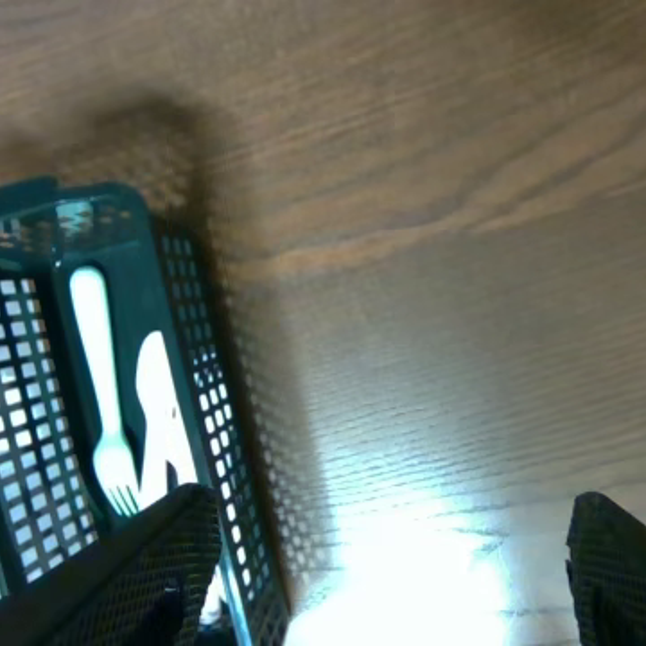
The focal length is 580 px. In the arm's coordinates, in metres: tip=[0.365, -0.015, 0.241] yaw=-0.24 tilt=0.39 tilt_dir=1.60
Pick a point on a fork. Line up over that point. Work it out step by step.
Fork: pixel (113, 463)
Going straight down, the gripper lands at: (438, 356)
Error right in the picture ≈ -0.198 m
Error up in the picture ≈ -0.069 m
Picture right, in the arm's axes = (cos(yaw), sin(yaw)) = (cos(-0.24), sin(-0.24)) = (0.971, -0.238)
Picture up, in the arm's axes = (-sin(yaw), cos(yaw)) = (0.238, 0.971)
Move = error right * picture right + error up * picture up = -0.198 * (0.971, -0.238) + (-0.069) * (0.238, 0.971) = (-0.209, -0.020) m
Target = tip + move = (0.365, -0.015) + (-0.209, -0.020) = (0.156, -0.035) m
Length of the move = sqrt((-0.209)^2 + (-0.020)^2) = 0.210 m
Lined up before moving (within 0.02 m)? 0.210 >= 0.02, so no
